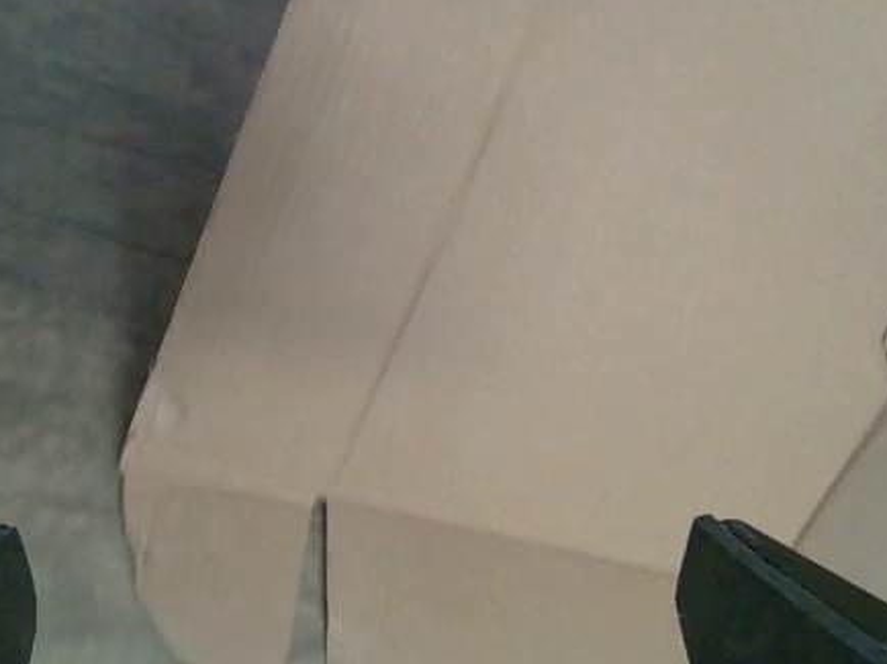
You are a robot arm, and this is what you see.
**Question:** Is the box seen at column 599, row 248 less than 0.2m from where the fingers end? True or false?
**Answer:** True

